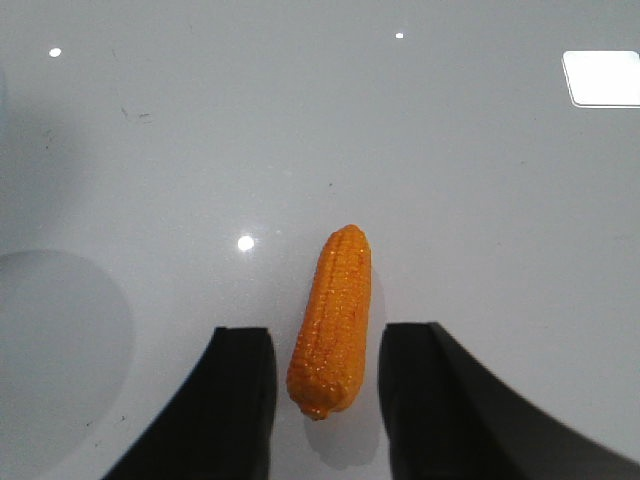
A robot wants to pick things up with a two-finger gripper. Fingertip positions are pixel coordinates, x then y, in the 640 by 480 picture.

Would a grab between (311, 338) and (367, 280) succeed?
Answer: No

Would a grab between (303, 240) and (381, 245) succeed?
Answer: No

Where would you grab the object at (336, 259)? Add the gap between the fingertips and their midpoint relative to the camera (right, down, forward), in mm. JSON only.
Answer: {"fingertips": [[295, 306], [385, 323]], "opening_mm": 62, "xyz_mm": [15, 58, 331]}

